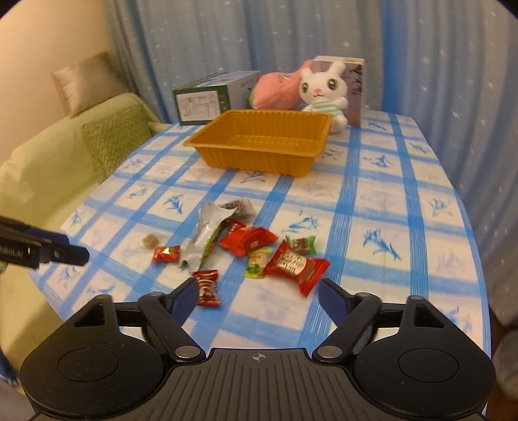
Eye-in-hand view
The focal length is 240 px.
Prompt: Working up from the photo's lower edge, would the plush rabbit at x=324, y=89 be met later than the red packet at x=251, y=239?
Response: Yes

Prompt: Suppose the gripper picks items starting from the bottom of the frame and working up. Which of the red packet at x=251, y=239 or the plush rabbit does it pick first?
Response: The red packet

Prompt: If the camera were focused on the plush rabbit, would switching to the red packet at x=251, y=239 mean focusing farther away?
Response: No

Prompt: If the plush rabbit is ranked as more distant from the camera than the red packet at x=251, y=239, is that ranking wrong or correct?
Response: Correct

